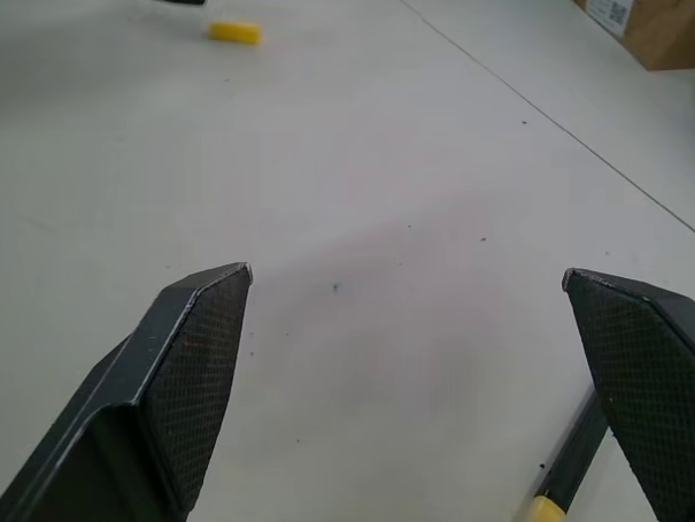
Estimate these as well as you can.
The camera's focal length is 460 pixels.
what is distance of the surface at <180, 508> to the camera
Report lengths in centimeters. Digits only. 6.7
Which is farther out, the surface at <511, 507> or the surface at <657, 481>? surface at <511, 507>
Which is the more distant of the surface at <271, 59> and the surface at <603, 345>? surface at <271, 59>
what depth is the surface at <205, 366> at
Report lengths in centimeters. Digits only. 7.5
Tell me the distance from the camera to the surface at <693, 402>. Report lengths in centimeters. Digits only. 6.4
Judging from the image, how far is the surface at <657, 481> from the surface at <205, 366>? Report lengths in centimeters. Digits only. 7.4
